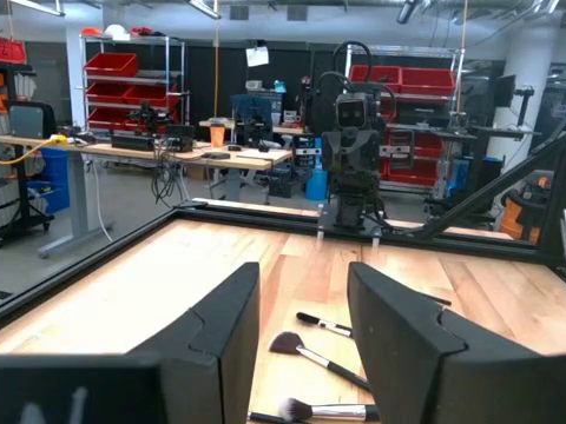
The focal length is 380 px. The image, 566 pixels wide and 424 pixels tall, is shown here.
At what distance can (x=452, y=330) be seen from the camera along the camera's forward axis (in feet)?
0.217

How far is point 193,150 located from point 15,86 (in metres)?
1.349

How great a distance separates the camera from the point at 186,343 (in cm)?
6.2

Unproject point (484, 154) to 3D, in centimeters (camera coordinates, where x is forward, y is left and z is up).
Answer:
(339.5, -176.0, 50.0)

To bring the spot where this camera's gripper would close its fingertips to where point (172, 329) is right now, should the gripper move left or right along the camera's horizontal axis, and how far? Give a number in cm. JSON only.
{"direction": "left", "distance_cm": 2.6}

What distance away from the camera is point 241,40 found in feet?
14.810

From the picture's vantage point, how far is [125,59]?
4461mm

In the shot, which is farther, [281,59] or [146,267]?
[281,59]

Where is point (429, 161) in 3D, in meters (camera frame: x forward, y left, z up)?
(3.762, -1.425, 0.486)

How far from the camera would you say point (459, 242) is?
0.729m

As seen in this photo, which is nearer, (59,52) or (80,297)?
(80,297)

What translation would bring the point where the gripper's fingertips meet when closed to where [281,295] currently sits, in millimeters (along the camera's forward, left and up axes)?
(417, 9, -95)

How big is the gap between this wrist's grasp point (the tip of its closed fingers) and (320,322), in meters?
0.369

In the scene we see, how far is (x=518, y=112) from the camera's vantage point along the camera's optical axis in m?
3.518

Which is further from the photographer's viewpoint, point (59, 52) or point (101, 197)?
point (59, 52)

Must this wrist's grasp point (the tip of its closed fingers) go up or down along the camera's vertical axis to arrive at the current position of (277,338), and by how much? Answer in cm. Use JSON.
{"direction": "down", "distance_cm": 12.1}

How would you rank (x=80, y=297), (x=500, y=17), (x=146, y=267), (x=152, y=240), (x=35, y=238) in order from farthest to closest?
(x=500, y=17) → (x=35, y=238) → (x=152, y=240) → (x=146, y=267) → (x=80, y=297)

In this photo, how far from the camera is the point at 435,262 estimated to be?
2.228 ft

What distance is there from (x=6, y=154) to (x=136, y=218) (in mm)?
1033

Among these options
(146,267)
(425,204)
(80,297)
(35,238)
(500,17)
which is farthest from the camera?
(500,17)

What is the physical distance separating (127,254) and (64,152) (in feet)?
9.251

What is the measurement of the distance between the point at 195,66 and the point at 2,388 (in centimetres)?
496.9

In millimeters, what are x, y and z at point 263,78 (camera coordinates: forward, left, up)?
(4458, 231, 1558)

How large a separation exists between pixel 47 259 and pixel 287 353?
2.593 metres

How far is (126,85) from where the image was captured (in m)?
4.537

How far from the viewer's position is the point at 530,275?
65.2 centimetres

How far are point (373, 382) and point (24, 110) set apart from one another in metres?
2.842
